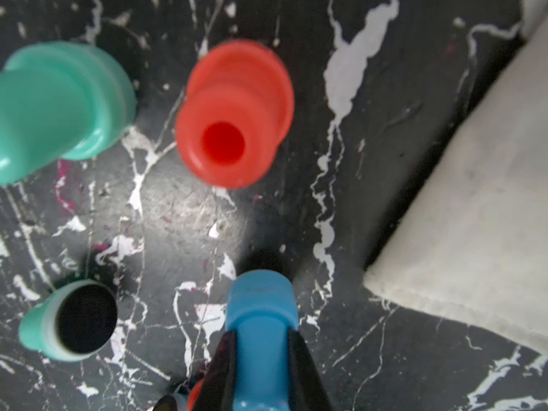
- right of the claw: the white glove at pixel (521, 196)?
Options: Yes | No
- Yes
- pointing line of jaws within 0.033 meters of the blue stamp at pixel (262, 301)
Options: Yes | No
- Yes
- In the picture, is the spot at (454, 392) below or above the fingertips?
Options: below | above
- below
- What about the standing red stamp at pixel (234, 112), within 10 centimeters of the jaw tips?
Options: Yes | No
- Yes
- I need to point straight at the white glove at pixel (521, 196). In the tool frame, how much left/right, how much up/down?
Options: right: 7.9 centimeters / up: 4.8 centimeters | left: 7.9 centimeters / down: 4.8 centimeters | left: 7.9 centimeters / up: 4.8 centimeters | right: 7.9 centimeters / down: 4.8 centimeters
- right: 7.9 centimeters / up: 4.8 centimeters
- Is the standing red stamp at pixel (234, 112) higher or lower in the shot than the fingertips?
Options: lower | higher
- higher
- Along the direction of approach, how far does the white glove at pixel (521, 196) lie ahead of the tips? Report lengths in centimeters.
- 1.3 centimeters
